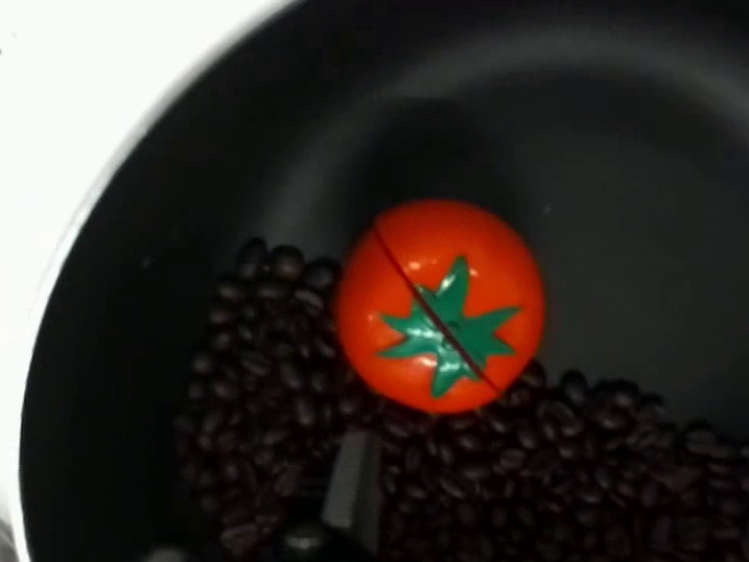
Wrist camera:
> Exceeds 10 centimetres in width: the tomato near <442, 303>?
No
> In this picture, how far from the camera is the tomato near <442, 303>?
7.7 inches
